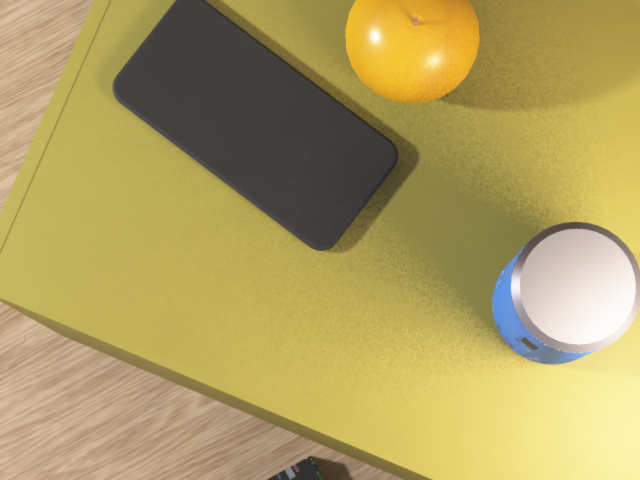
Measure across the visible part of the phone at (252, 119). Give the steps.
Physical size ≈ 15.3 cm
Edges: (146, 39), (364, 204)
Apparent size = √((364 − 146)² + (204 − 39)²) = 273 px
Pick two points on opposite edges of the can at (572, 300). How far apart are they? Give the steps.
Physical size ≈ 6.5 cm
Edges: (521, 249), (613, 341)
Apparent size = √((613 − 521)² + (341 − 249)²) = 130 px
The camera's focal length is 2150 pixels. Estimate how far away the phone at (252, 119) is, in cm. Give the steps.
Depth = focal length × physical size / apparent size = 2150 × 15.3 / 273 = 120.5 cm
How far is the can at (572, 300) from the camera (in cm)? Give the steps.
Depth = focal length × physical size / apparent size = 2150 × 6.5 / 130 = 107.5 cm
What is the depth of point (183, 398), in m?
1.598
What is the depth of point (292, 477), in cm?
156.3
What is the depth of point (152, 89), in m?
1.199
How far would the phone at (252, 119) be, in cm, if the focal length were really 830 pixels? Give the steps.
Depth = focal length × physical size / apparent size = 830 × 15.3 / 273 = 46.5 cm
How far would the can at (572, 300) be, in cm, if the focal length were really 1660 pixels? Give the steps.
Depth = focal length × physical size / apparent size = 1660 × 6.5 / 130 = 83.0 cm
